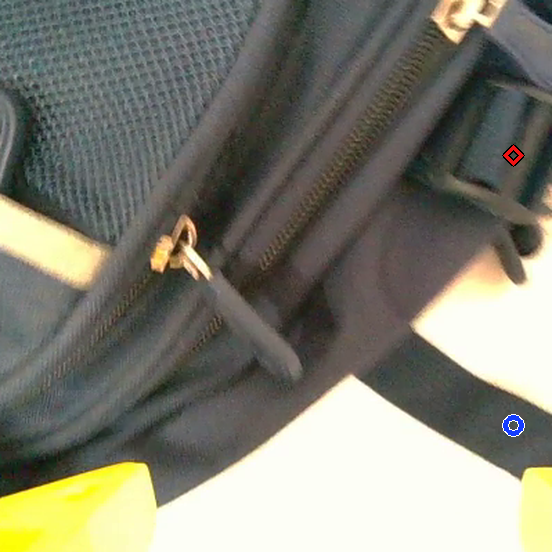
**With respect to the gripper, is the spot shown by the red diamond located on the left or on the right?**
Right.

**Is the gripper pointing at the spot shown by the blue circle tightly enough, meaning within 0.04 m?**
No.

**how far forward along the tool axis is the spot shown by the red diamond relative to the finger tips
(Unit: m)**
About 0.063 m.

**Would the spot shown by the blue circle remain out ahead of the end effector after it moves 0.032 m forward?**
Yes.

